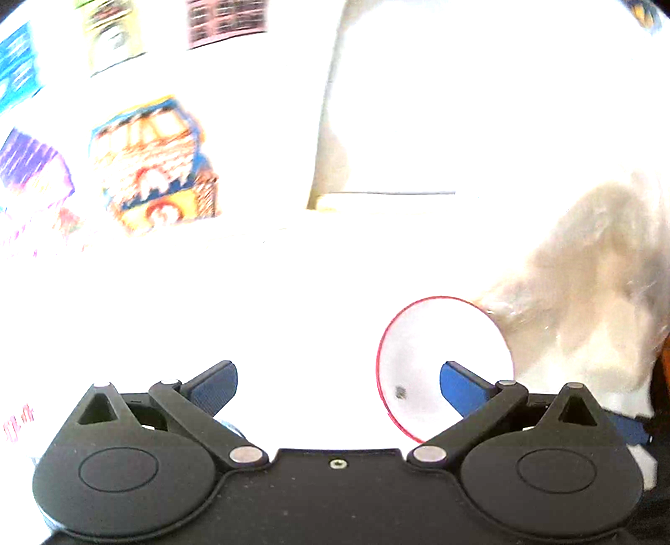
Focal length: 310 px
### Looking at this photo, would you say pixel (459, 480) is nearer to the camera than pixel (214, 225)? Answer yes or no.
yes

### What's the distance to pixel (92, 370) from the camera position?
Close to 6.4 inches.

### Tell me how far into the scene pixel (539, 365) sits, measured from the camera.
Approximately 8.1 inches.

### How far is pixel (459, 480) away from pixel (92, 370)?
Just about 9.0 inches.

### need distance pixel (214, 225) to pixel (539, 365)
I get 10.4 inches.

